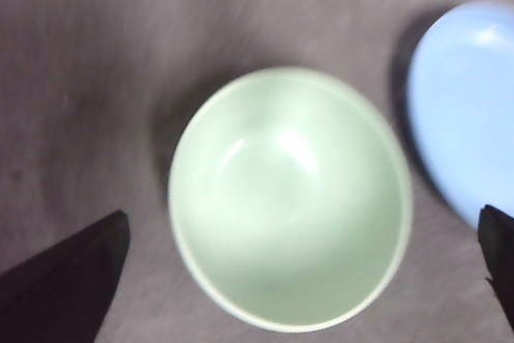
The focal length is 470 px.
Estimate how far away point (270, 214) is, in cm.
29.6
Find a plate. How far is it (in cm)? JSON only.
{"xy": [508, 119], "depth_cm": 40.0}
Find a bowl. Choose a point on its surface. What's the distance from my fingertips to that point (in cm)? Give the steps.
Where the fingertips would meet: pixel (309, 221), depth ≈ 12.3 cm
Bowl: pixel (289, 199), depth ≈ 30.4 cm
Forward = object depth - fingertip depth = 30.4 - 12.3 = 18.1 cm
Right of the fingertips ≈ -1.2 cm
Down from the fingertips ≈ 2.9 cm
Straight-line distance = √(forward² + right² + down²) = √(18.1² + (-1.2)² + 2.9²) = 18.4 cm
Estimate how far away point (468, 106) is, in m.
0.385
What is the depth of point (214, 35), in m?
0.320
